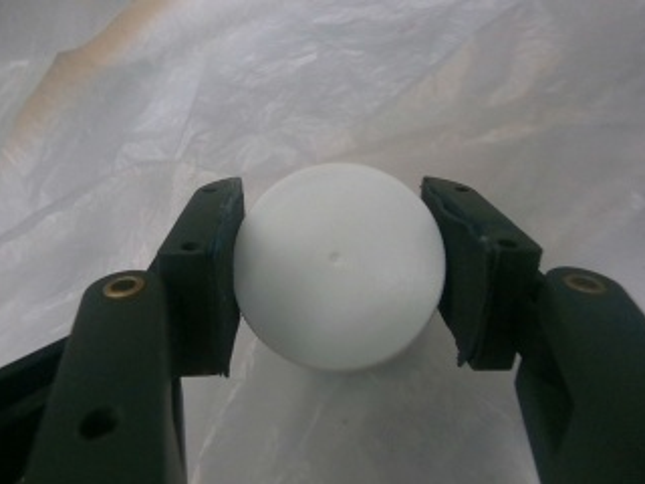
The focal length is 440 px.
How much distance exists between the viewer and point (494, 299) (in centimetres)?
8.2

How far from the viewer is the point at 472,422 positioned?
0.119 m

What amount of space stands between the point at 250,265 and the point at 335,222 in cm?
2.1

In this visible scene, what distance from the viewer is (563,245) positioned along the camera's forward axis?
0.141 metres

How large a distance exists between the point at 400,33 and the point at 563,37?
0.070 m

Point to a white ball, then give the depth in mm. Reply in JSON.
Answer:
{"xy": [339, 265], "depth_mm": 94}

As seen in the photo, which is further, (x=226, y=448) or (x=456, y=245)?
(x=226, y=448)

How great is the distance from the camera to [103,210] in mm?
205

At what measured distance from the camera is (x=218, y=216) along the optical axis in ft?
0.301

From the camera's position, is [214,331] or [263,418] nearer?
[214,331]

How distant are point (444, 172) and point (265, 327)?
10.5cm

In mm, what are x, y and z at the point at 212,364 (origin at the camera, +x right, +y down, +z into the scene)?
(-21, 24, 84)

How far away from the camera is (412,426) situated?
0.123m

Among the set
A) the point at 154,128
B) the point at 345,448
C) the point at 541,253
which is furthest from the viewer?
the point at 154,128

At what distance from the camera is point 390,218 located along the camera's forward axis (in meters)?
0.097

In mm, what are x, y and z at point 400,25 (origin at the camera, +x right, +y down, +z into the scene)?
(36, -101, 204)

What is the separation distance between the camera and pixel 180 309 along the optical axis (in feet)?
0.266

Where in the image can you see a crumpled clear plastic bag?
(385, 81)

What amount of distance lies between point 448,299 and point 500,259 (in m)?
0.022
